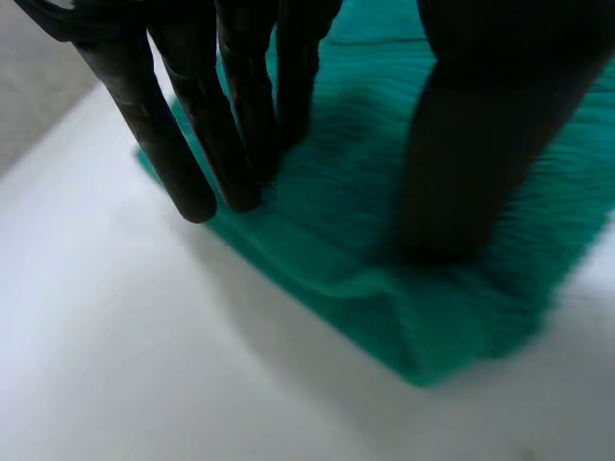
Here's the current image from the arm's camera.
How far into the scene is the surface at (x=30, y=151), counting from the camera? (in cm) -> Approximately 39.8cm.
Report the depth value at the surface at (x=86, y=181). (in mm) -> Approximately 307mm.
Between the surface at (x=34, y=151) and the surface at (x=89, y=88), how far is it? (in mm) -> Approximately 142mm.
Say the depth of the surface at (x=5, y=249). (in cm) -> Approximately 28.8cm.
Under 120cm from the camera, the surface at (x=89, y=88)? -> Yes.
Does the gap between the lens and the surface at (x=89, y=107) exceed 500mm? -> No.
